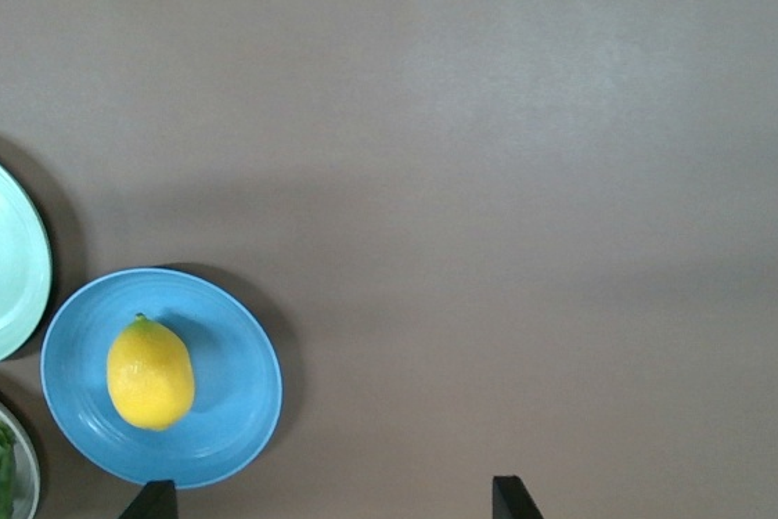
gripper aperture needed for the lemon?
A) 15.8cm
B) 7.8cm
C) 32.1cm
D) 65.2cm
B) 7.8cm
Estimate how far from the lens the blue plate located at [227, 426] is.
A) 93.0cm
B) 46.2cm
C) 187.0cm
B) 46.2cm
The lemon — depth?
A) 56.1cm
B) 39.5cm
B) 39.5cm
How much distance lies between the lemon located at [151, 384] and the blue plate located at [227, 426], point to point?
A) 5.2cm
B) 9.2cm
B) 9.2cm
